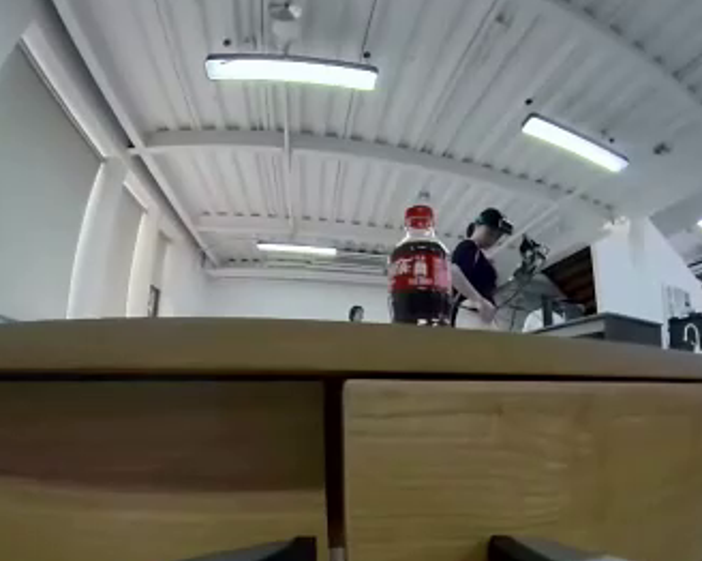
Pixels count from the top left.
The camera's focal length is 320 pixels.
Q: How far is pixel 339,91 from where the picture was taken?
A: approximately 287 centimeters
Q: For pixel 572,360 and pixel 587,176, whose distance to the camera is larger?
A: pixel 587,176
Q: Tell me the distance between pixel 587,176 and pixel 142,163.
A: approximately 500 centimeters
